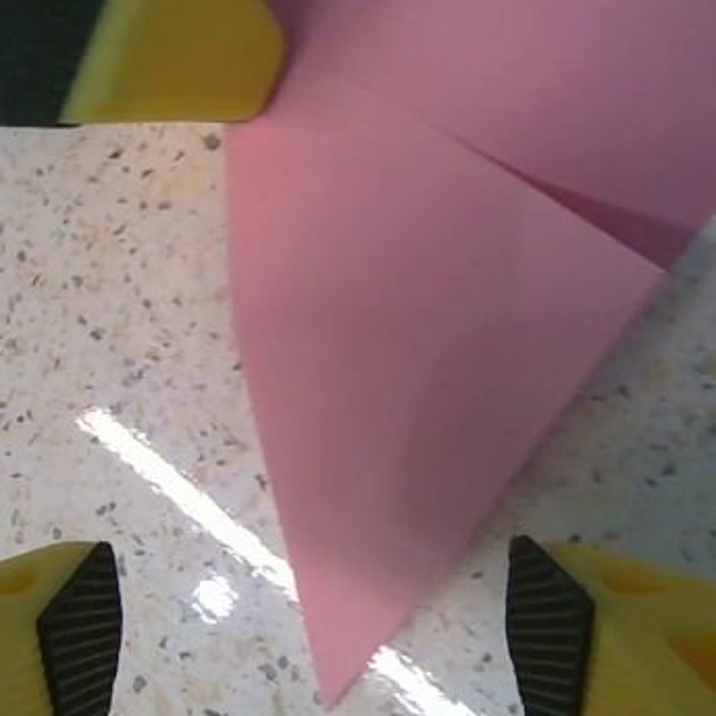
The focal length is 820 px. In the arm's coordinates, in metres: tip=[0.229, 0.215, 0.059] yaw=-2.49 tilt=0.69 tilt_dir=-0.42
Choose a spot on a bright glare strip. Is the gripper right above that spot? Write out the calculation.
Bright glare strip: pixel (421, 698)
Spot straight below the gripper: (424, 517)
Gap right in the image: about -0.002 m
Gap up in the image: about -0.030 m
Image right, in the arm's axes = (cos(yaw), sin(yaw)) = (cos(-2.49), sin(-2.49)) = (-0.795, -0.606)
Image up, in the arm's axes = (-sin(yaw), cos(yaw)) = (0.606, -0.795)
Move = gap right * image right + gap up * image up = -0.002 * (-0.795, -0.606) + (-0.030) * (0.606, -0.795) = (-0.017, 0.025) m
New position = tip + move = (0.229, 0.215) + (-0.017, 0.025) = (0.212, 0.240) m
Length of the move = sqrt((-0.017)^2 + 0.025^2) = 0.030 m
Lined up (within 0.02 m)? 0.030 >= 0.02, so no
